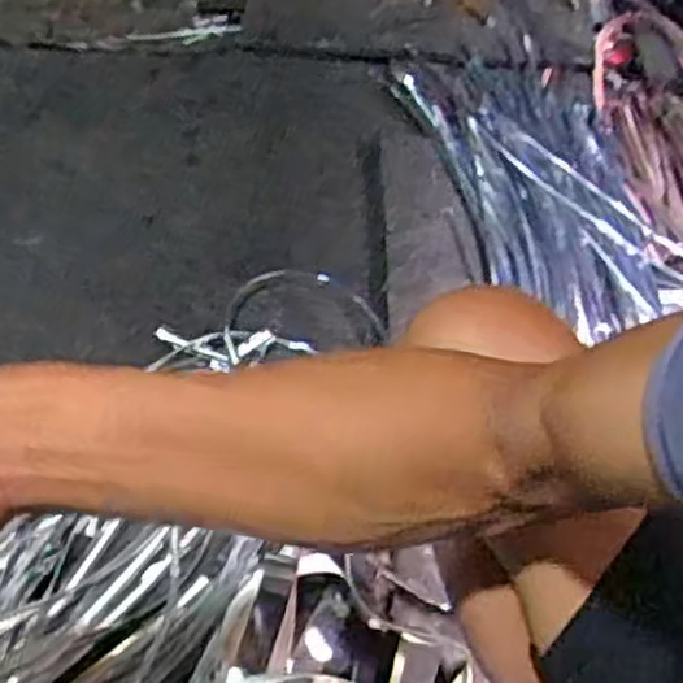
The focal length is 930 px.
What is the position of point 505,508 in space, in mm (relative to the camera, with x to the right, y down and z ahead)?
(73, 75, 420)

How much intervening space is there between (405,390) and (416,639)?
0.445 meters

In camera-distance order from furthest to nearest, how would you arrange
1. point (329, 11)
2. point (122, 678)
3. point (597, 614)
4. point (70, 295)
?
1. point (329, 11)
2. point (70, 295)
3. point (122, 678)
4. point (597, 614)

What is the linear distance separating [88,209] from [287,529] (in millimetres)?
653

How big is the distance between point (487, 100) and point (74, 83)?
484mm

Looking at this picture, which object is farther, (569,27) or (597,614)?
(569,27)

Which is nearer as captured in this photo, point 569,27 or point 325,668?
point 325,668

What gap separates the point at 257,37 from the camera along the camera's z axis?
44.17 inches

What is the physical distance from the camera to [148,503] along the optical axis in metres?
0.368

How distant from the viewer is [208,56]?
1.101m

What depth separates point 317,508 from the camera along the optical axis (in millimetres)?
392

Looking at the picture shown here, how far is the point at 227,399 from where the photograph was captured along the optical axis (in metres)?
0.374

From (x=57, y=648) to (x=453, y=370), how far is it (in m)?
0.479

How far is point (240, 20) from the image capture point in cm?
115.5

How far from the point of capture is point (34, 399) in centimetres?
34.5

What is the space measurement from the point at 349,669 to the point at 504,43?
76.4 cm

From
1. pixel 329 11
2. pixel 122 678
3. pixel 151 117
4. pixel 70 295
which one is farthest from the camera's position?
pixel 329 11

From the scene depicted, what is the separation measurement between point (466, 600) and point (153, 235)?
54.5cm

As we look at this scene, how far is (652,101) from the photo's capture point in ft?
3.571

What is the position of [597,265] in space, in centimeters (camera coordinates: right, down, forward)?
(26.9, -8.0, 99.0)

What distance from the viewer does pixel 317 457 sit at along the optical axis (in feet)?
1.261

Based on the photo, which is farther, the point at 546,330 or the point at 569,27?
the point at 569,27

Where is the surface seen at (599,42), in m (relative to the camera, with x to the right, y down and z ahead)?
(0.313, -0.365, 1.147)
